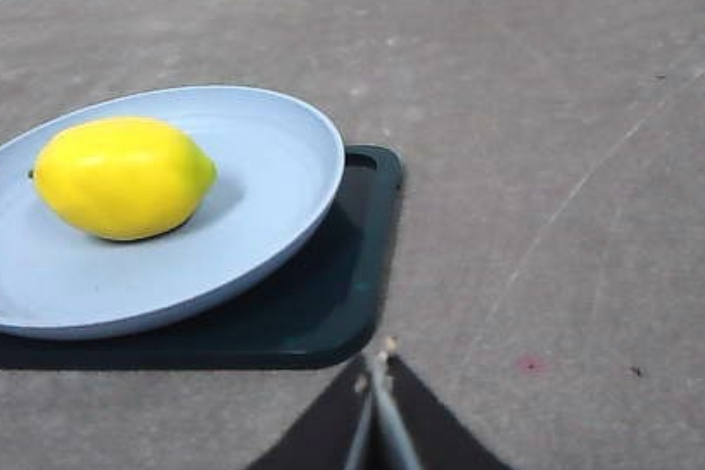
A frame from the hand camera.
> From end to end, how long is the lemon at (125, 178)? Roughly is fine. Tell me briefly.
Somewhere around 79 mm.
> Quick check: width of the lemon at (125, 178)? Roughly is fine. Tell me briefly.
roughly 55 mm
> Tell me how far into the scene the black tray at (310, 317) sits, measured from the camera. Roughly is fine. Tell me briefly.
Roughly 314 mm.
